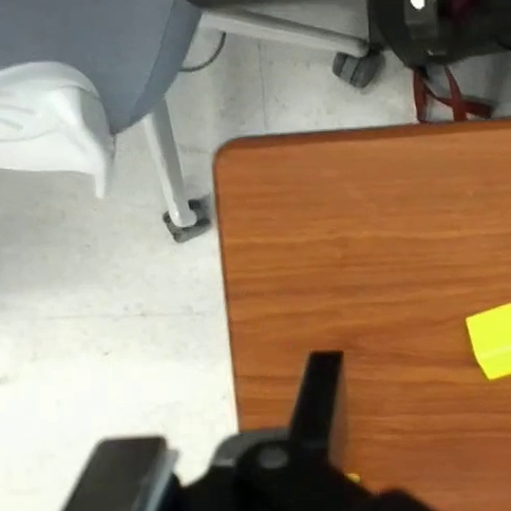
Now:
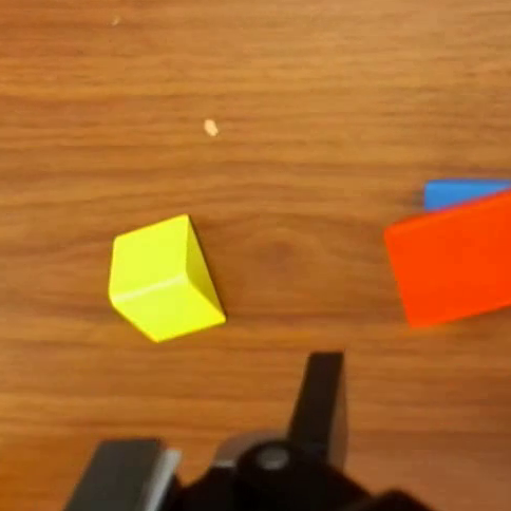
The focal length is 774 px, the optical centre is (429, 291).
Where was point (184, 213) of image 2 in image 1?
[510, 302]
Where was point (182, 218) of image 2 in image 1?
[508, 304]
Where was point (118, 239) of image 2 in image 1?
[468, 318]
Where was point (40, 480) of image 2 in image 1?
[413, 467]
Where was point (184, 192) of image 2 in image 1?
[509, 290]
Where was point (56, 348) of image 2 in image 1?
[426, 386]
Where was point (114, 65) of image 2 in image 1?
[467, 218]
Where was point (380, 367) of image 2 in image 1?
out of view
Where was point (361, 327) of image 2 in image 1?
out of view
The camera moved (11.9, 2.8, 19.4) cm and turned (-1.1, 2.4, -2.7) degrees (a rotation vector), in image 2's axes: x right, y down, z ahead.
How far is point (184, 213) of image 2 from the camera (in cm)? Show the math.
Match in image 1: (510, 302)
Lens distortion: small
Corrected for the turn = (510, 302) rotated by (1.1, -2.4, 2.7) degrees = (477, 290)
Shift in x = 477 - 184 = 293 px
Pixels from centre = 477 - 429 = 48 px
Depth = (focal length * move right - pixels from centre * move ahead) / shift = (774 * 11.9 - 48 * 19.4) / 293 = (9210.6 - 931.2) / 293 = 8279.4 / 293 = 28.3 cm
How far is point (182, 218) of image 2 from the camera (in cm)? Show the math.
Match in image 1: (508, 304)
Lens distortion: small
Corrected for the turn = (508, 304) rotated by (1.1, -2.4, 2.7) degrees = (475, 292)
Shift in x = 475 - 182 = 293 px
Pixels from centre = 475 - 429 = 46 px
Depth = (focal length * move right - pixels from centre * move ahead) / shift = (774 * 11.9 - 46 * 19.4) / 293 = (9210.6 - 892.4) / 293 = 8318.2 / 293 = 28.4 cm
